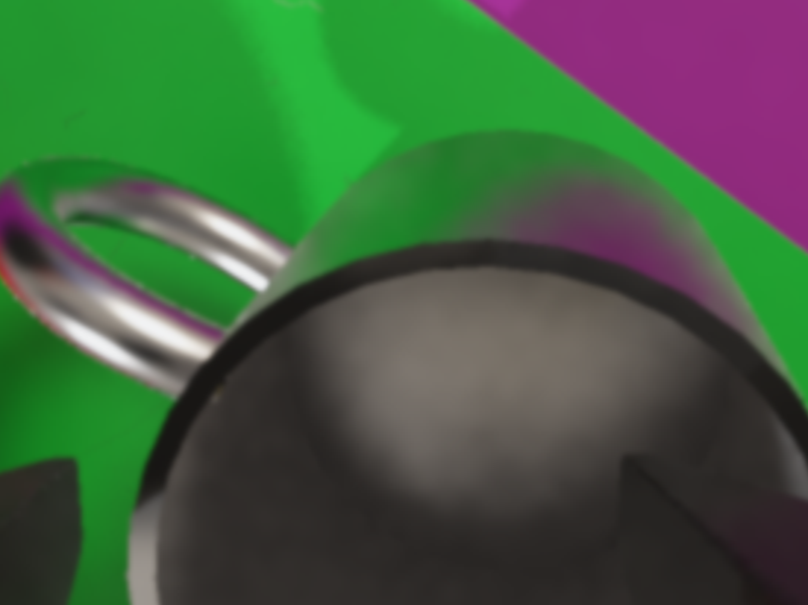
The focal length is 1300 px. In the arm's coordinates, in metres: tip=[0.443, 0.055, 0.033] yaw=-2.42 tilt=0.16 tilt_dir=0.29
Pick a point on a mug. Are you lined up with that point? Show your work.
Mug: at (412, 397)
Going straight down, the gripper lands at: (414, 316)
Gap right in the picture ≈ -0.001 m
Gap up in the picture ≈ -0.014 m
Picture right, in the arm's axes = (cos(yaw), sin(yaw)) = (cos(-2.42), sin(-2.42)) = (-0.751, -0.661)
Picture up, in the arm's axes = (-sin(yaw), cos(yaw)) = (0.661, -0.751)
Move = gap right · picture right + gap up · picture up = -0.001 · (-0.751, -0.661) + (-0.014) · (0.661, -0.751) = (-0.009, 0.011) m
Target = tip + move = (0.443, 0.055) + (-0.009, 0.011) = (0.434, 0.066) m
Length of the move = √((-0.009)² + 0.011²) = 0.014 m
Lined up (within 0.02 m)? 0.014 < 0.02, so yes
